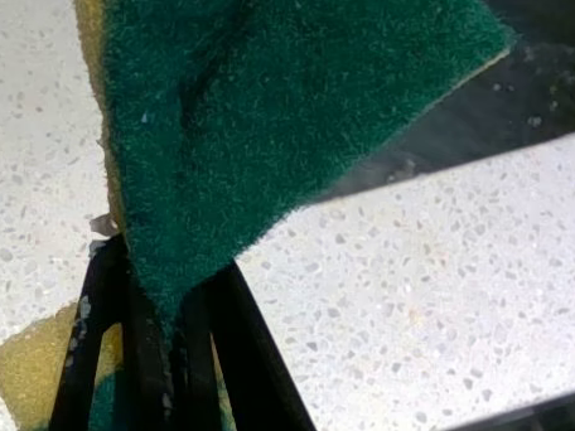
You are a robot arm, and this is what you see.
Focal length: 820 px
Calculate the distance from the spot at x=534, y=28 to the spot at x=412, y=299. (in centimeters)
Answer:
42.8 centimeters
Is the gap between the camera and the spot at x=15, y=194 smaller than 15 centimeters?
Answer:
no
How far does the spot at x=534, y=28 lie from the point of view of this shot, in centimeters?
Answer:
70.3 centimeters
